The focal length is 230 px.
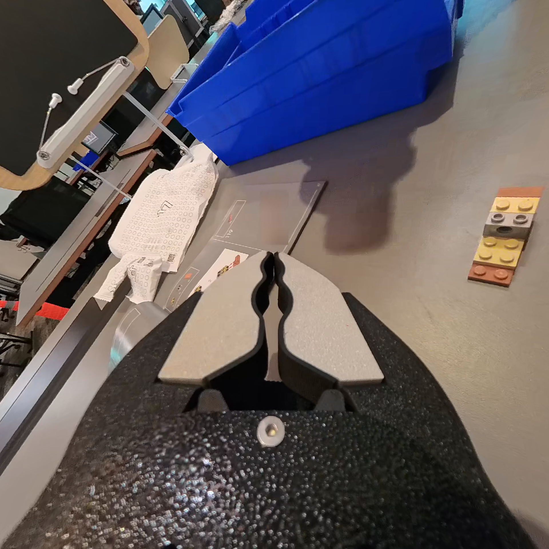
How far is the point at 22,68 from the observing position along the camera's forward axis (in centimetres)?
32.0

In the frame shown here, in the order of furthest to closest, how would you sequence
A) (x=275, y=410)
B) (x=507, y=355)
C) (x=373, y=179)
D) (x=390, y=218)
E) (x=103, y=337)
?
(x=103, y=337) > (x=373, y=179) > (x=390, y=218) > (x=275, y=410) > (x=507, y=355)

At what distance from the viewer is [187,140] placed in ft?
6.013

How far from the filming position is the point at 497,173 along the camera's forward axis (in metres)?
0.142

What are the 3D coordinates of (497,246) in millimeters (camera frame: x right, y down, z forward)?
(116, -14, 120)

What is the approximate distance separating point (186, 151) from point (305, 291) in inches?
18.88

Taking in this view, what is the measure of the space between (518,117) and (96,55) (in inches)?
20.91

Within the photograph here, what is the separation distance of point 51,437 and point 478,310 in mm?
438

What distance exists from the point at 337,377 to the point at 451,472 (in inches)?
1.08

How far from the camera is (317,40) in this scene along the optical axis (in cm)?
18.0

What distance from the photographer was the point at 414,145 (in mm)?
187

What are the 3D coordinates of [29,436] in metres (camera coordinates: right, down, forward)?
(-0.324, 0.214, 0.304)

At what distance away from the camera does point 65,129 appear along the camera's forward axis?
1.128 feet

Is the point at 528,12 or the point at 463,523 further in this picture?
the point at 528,12

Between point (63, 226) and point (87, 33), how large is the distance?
229.9cm

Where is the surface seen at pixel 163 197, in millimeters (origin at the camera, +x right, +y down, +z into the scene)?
(-182, -126, 376)

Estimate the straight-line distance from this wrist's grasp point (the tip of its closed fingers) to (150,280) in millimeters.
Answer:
218

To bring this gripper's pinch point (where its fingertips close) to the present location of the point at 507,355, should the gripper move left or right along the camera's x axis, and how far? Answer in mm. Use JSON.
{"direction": "right", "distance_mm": 106}

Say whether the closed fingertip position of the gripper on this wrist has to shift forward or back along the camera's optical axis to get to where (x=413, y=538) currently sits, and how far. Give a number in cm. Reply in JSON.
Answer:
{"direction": "back", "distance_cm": 10.6}

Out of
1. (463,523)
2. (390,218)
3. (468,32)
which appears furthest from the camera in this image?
(468,32)

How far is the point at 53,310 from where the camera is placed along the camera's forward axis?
2416mm

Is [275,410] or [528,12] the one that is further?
[528,12]

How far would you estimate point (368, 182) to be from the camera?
0.638 ft

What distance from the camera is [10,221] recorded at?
203.7cm

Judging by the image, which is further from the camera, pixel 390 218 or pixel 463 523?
pixel 390 218

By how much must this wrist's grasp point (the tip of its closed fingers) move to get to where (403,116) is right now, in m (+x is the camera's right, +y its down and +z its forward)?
(0.117, -0.132, 0.067)

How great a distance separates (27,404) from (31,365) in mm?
102
